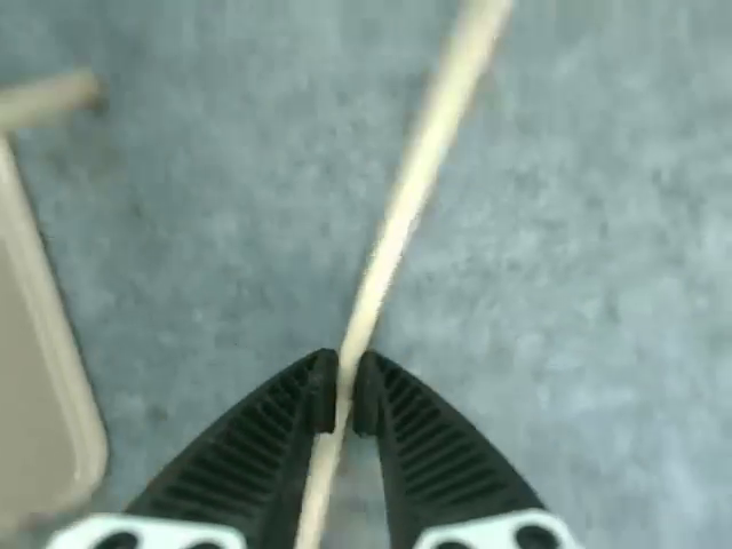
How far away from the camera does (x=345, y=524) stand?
0.13m

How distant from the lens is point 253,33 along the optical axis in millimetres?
103

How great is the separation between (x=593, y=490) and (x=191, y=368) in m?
0.10

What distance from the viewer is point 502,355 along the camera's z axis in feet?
0.38

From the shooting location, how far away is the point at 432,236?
11.1cm

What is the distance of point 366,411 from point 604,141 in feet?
0.24

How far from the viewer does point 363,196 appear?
110 millimetres

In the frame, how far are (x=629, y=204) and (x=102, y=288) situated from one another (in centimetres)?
11.7

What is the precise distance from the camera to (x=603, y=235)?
0.352ft

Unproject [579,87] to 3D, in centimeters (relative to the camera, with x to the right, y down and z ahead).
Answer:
(3.9, -3.7, 10.1)

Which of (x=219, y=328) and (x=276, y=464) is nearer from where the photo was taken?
(x=276, y=464)

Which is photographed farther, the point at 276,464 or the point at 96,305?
the point at 96,305

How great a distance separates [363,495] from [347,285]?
0.05 metres

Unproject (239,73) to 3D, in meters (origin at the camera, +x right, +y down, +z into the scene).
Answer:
(-0.029, -0.041, 0.105)

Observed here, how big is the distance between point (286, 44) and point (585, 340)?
88mm

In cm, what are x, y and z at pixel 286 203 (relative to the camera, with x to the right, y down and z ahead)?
(-2.0, -1.6, 11.1)

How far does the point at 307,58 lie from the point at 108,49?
4.1 cm

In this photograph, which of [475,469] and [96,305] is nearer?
[475,469]

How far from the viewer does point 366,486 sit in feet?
0.41

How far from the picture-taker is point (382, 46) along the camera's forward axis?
10.2 centimetres

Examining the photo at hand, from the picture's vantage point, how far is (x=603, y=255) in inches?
4.26
